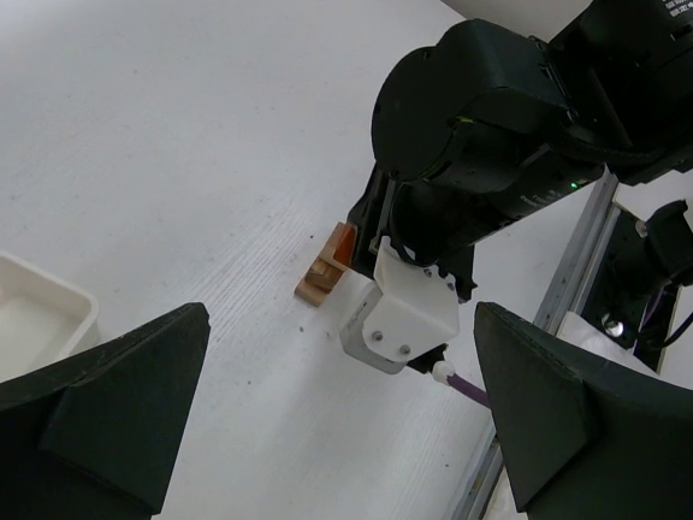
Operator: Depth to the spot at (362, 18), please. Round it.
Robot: 67 centimeters
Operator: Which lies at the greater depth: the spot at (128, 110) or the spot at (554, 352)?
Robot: the spot at (128, 110)
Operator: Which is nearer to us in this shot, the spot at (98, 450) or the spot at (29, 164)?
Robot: the spot at (98, 450)
